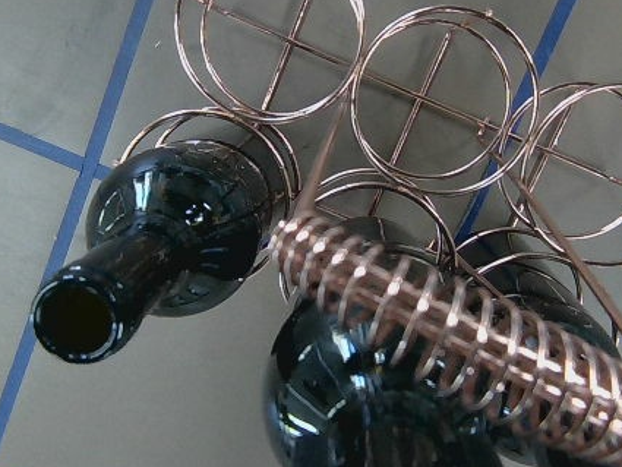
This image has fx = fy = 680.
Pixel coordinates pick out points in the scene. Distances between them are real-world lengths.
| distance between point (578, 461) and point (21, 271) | 0.376 m |
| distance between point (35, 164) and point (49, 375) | 0.146 m |
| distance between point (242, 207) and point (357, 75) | 0.154 m |
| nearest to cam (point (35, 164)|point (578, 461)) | point (578, 461) |
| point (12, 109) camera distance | 0.439 m |
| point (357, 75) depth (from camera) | 0.399 m |
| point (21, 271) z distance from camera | 0.464 m |
